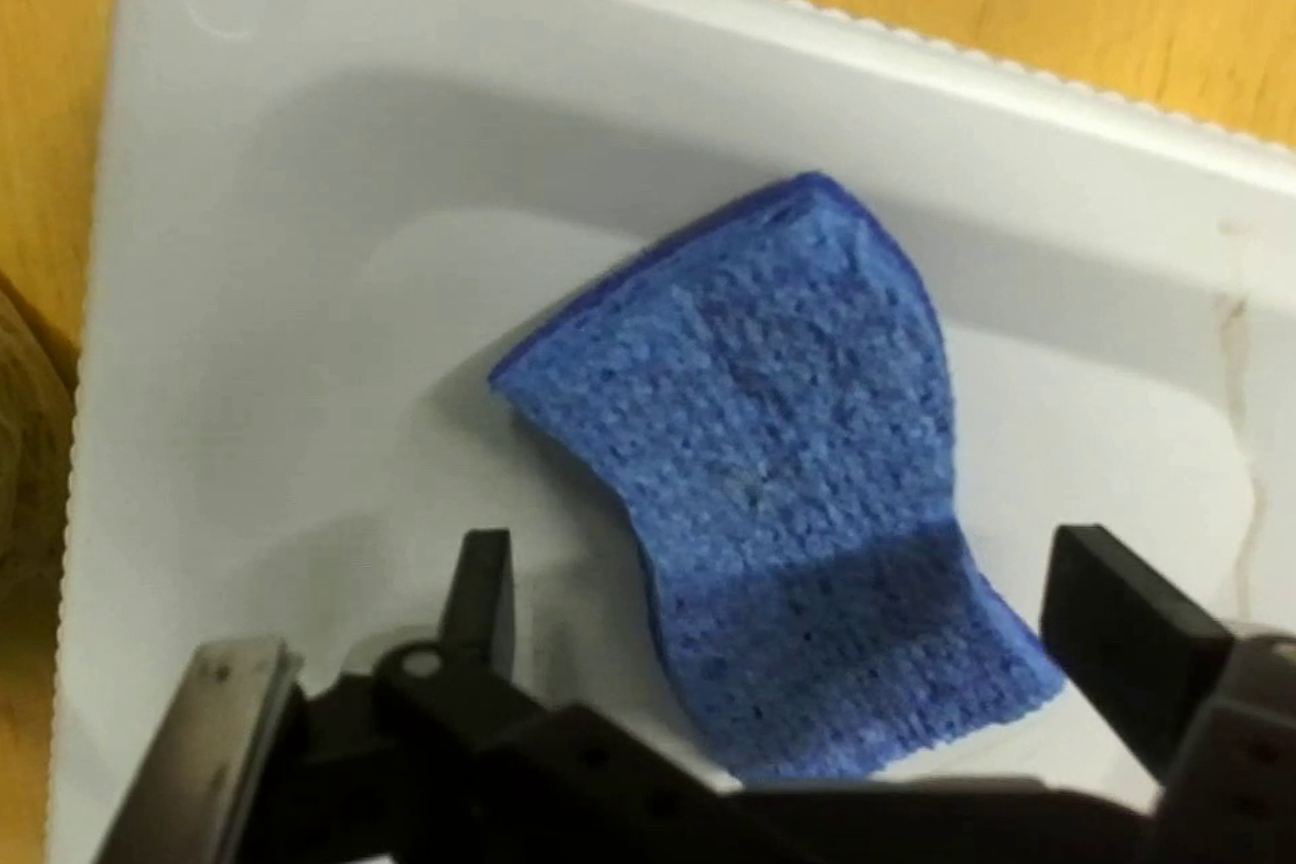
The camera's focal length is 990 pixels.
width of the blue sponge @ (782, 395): 6.2 centimetres
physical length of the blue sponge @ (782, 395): 10.8 centimetres
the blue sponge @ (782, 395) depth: 16.5 centimetres
